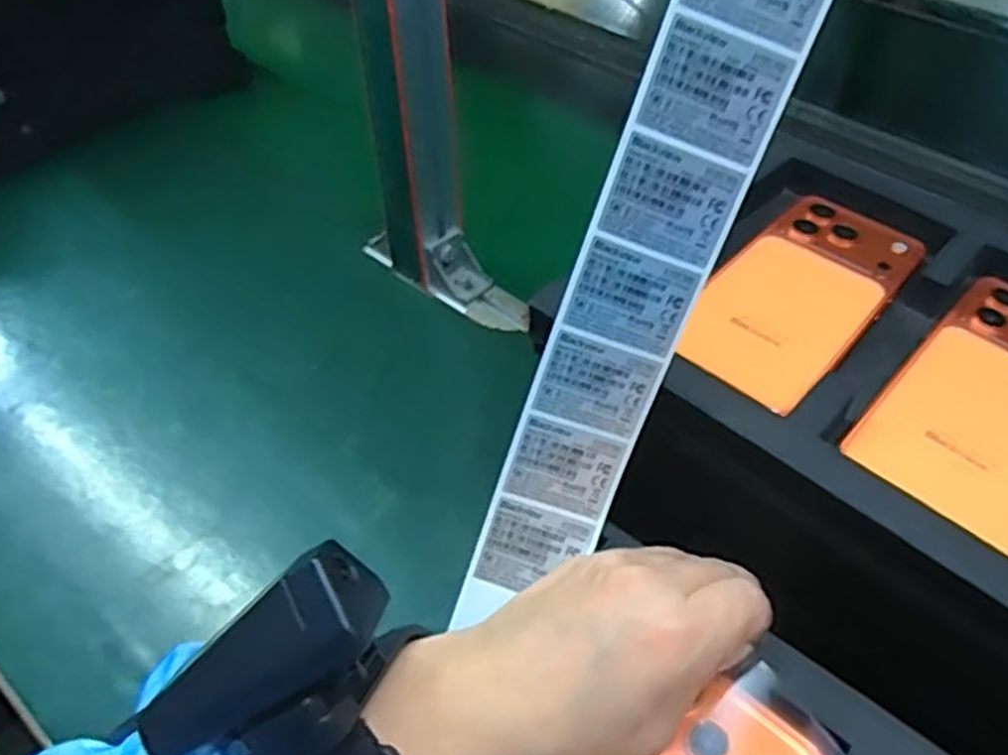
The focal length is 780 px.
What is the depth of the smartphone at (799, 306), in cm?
37.9
